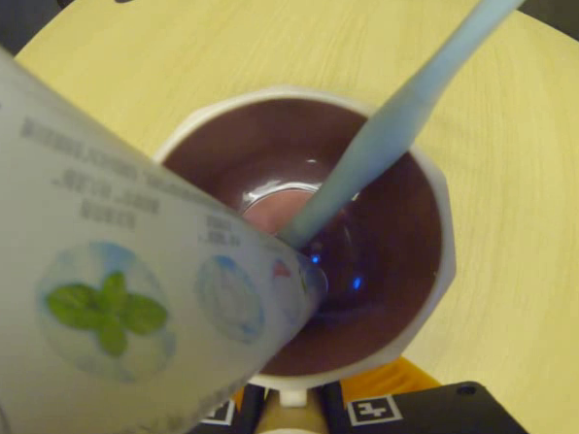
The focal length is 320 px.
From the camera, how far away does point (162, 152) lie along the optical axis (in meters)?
0.090

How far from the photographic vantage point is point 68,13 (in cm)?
25.1

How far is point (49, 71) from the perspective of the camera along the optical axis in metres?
0.224

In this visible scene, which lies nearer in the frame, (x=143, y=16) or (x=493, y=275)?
(x=493, y=275)

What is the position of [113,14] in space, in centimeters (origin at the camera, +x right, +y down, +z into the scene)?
(-21.0, -25.9, 24.2)

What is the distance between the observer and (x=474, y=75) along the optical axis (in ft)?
0.662

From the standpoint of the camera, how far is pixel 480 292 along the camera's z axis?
0.165 metres

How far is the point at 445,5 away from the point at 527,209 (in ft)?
0.841

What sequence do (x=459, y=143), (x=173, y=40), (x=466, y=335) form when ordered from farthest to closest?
(x=173, y=40), (x=459, y=143), (x=466, y=335)

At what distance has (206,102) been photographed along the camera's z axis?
203 millimetres

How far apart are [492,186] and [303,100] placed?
16.0cm

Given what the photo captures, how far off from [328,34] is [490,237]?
0.713 feet

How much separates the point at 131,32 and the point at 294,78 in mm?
192

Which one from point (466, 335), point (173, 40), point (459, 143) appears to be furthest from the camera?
point (173, 40)

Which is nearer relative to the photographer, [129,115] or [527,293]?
[527,293]

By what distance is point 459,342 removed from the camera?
0.520 feet

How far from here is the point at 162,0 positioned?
0.793 feet

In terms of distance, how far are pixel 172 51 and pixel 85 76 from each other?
0.308 feet

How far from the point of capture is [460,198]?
17.9cm

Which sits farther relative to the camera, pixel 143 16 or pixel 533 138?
pixel 143 16

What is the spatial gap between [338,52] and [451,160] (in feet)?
0.419

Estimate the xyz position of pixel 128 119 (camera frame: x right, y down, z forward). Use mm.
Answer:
(-124, -81, 203)

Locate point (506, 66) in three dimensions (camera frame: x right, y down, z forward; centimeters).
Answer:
(20.3, -15.1, 20.3)
